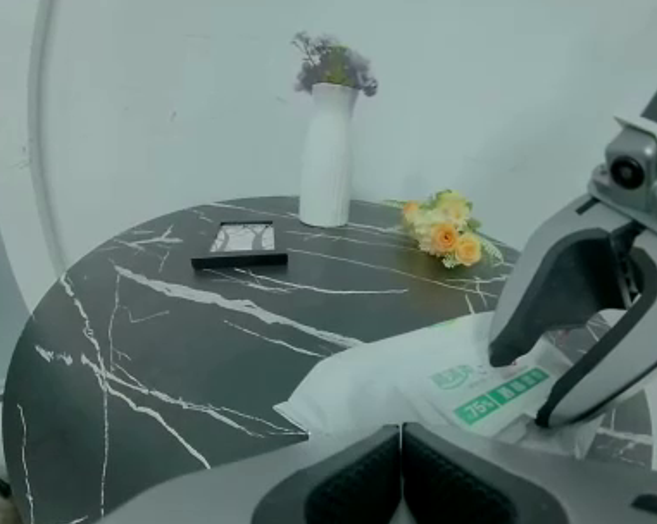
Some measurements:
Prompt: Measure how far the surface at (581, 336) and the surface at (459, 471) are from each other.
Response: 12.1 in

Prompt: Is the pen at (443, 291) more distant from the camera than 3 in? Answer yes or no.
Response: not found

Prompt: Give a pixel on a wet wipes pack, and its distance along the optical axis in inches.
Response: (409, 381), 4.7 in

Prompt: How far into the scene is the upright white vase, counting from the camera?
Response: 17.4 in

